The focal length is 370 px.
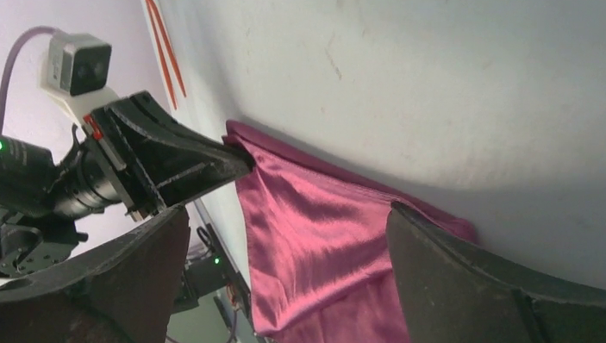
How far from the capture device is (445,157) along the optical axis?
0.119 metres

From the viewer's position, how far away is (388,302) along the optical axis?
7.05 inches

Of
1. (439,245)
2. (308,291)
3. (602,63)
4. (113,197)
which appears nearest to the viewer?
(602,63)

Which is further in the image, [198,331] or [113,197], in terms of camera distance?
[198,331]

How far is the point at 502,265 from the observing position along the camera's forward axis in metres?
0.087

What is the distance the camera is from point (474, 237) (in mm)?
119

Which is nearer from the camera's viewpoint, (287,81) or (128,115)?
(287,81)

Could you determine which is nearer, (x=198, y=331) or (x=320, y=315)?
(x=320, y=315)

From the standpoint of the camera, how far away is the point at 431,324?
0.105m

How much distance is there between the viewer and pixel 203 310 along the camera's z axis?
3.862ft

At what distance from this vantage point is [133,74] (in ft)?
2.375

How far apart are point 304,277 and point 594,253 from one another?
200 millimetres

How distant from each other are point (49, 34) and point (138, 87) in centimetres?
17.2

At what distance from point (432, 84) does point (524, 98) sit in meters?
0.029

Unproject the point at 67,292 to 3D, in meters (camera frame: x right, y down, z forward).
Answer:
(-0.043, 0.022, 0.067)

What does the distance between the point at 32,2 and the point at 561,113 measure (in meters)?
0.757

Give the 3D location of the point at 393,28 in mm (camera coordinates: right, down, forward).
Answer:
(29, -46, 120)

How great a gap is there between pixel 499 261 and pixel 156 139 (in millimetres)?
263

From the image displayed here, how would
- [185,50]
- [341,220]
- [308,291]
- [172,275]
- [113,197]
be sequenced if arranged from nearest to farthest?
[172,275] < [341,220] < [308,291] < [113,197] < [185,50]

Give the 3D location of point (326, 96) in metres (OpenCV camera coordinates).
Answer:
(0.011, -0.035, 0.172)

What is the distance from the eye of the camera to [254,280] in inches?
13.68

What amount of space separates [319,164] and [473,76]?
0.109m

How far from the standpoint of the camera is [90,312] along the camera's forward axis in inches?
2.91
